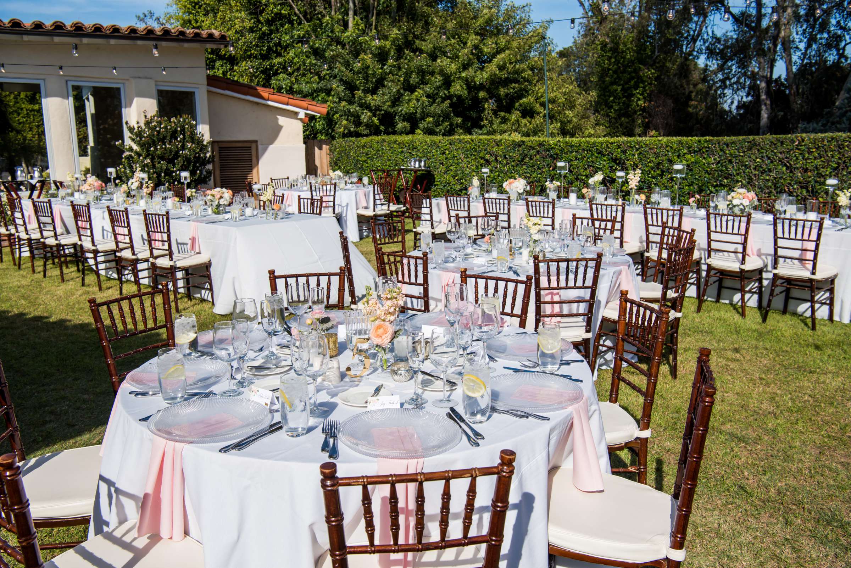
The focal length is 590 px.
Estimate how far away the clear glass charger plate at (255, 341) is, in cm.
293.0
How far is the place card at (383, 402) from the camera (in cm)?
228.3
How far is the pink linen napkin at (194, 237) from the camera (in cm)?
712.5
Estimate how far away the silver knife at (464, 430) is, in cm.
198.2
